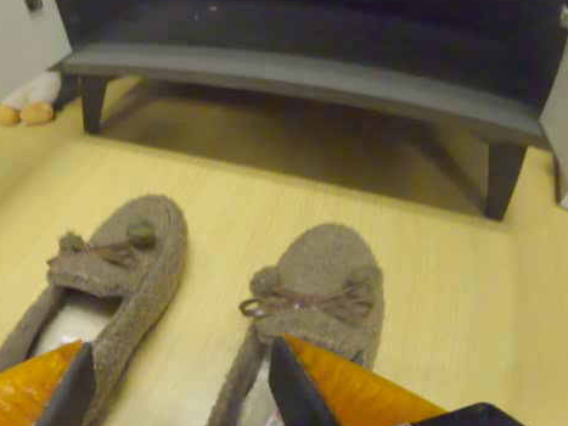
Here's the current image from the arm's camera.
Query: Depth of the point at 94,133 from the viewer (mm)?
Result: 429mm
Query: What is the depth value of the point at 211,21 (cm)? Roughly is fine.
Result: 39cm
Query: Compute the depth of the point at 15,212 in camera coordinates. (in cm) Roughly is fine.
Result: 33cm
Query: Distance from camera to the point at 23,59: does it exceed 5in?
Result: yes
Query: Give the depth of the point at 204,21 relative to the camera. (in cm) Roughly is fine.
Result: 39cm
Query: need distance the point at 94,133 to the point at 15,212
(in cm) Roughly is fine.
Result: 16cm
